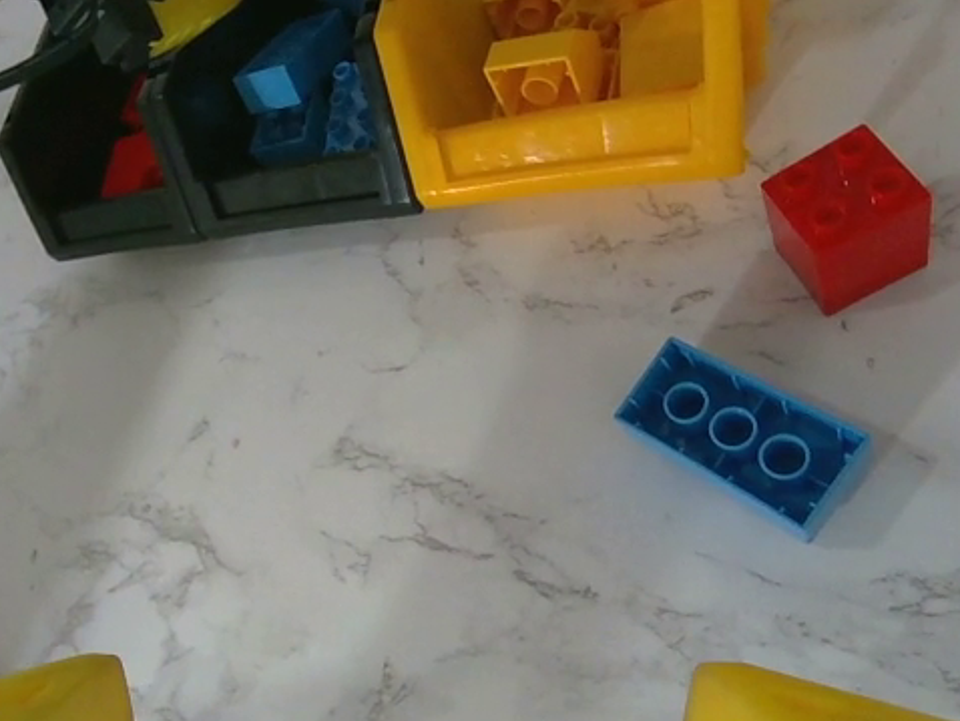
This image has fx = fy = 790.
Distance from the fingertips to the red cube brick near (846, 211): 0.192 m.
Taken left-right from the claw, the loose blue brick near (742, 436) is located 0.097 m to the right.
For the fingertips to be even with the loose blue brick near (742, 436), the arm must advance 0.136 m.
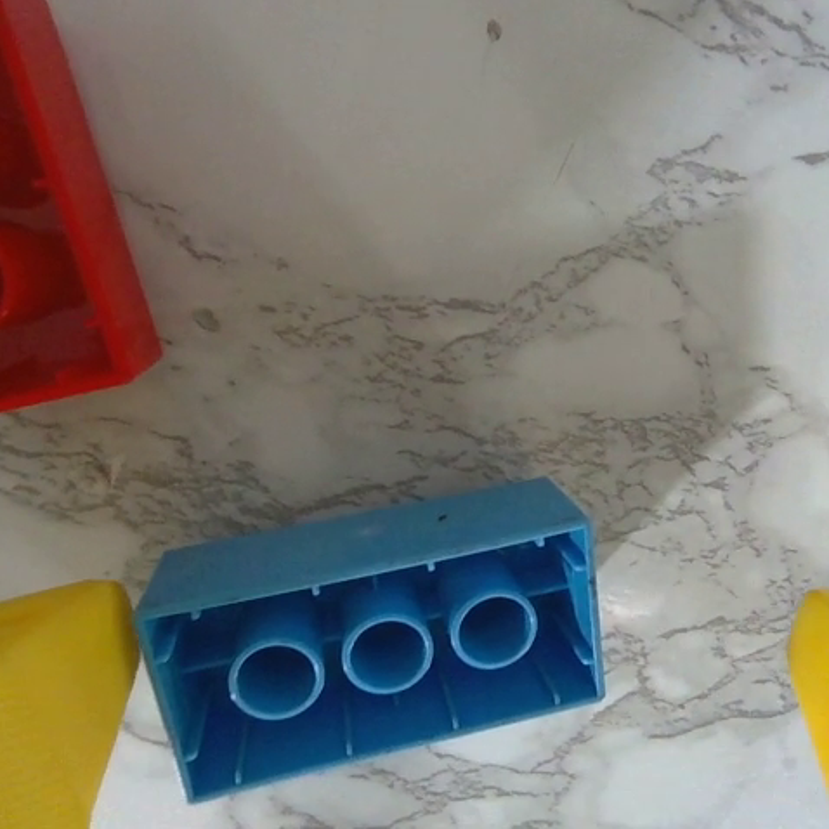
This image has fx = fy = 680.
Distance from the fingertips to the blue lego near (372, 665): 0.016 m.
